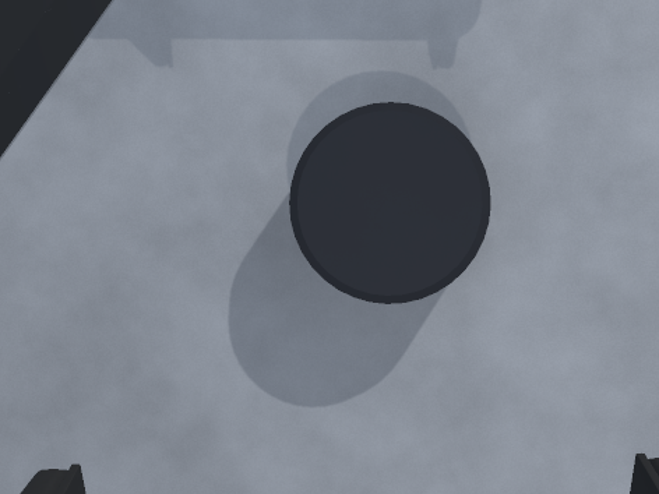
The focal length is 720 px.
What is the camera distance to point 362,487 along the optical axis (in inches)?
13.46

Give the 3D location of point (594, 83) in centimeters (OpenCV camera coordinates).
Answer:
(11.9, -7.4, 32.4)

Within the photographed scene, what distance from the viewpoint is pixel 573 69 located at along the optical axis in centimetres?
32.5

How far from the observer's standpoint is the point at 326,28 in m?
0.335

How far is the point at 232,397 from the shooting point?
347mm

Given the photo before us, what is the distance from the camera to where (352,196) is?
30.2 cm

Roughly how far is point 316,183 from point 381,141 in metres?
0.032

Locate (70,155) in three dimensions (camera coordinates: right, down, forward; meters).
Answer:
(-0.123, -0.044, 0.350)

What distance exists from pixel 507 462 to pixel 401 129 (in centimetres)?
16.3

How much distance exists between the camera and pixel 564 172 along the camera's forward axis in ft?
1.072

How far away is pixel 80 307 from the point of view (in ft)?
1.156

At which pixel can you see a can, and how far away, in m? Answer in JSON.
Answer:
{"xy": [390, 203], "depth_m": 0.300}

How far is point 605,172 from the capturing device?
32.5cm
